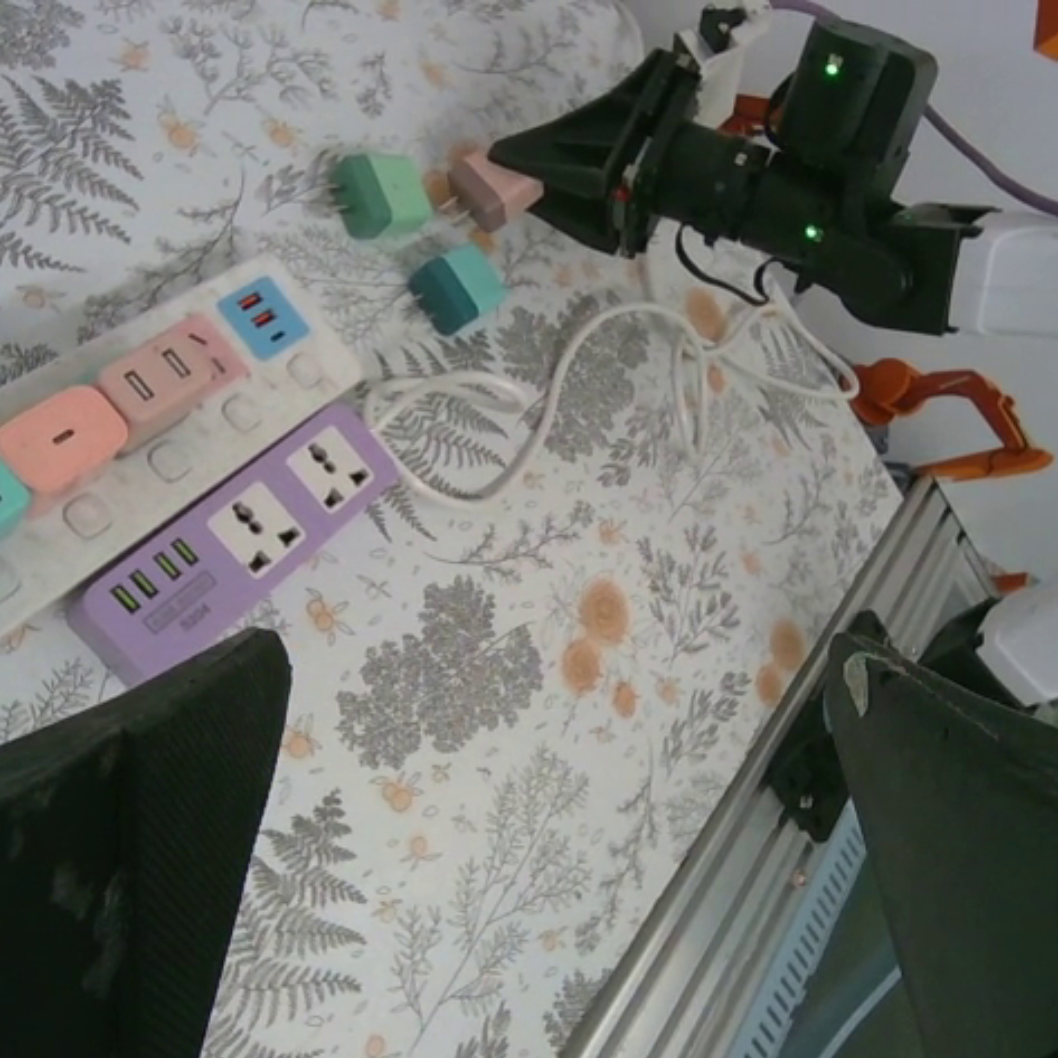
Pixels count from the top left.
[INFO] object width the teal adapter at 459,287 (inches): 1.9
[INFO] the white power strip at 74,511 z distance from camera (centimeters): 34.5
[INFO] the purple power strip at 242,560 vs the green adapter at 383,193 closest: purple power strip
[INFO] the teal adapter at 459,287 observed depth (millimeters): 506
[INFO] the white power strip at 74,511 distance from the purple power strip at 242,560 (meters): 0.069
